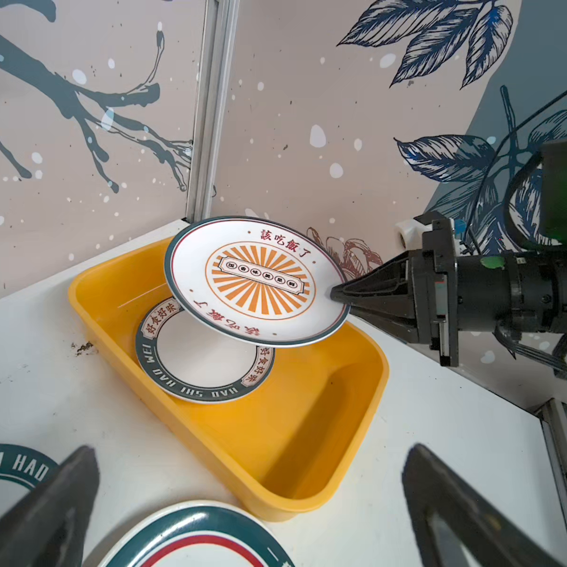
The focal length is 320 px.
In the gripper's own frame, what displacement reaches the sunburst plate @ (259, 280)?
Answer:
right by 1.3 cm; down by 5.6 cm; forward by 21.7 cm
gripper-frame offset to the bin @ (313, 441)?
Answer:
right by 7.6 cm; down by 23.4 cm; forward by 18.5 cm
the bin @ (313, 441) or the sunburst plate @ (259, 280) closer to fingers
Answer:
sunburst plate
